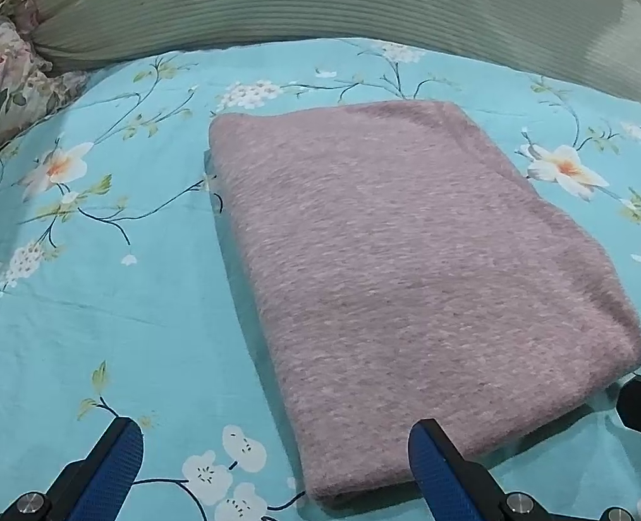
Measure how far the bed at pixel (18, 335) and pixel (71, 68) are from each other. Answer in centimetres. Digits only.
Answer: 53.5
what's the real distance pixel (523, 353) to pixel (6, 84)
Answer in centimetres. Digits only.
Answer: 66.1
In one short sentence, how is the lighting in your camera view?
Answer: The lighting is soft and fairly even, with only gentle shadows.
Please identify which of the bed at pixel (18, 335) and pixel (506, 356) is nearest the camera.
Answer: pixel (506, 356)
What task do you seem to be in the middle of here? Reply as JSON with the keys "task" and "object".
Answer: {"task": "folding or handling cloth", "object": "folded mauve fabric"}
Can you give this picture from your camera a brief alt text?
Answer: Folded mauve cloth on a blue floral sheet, gripper fingers in front
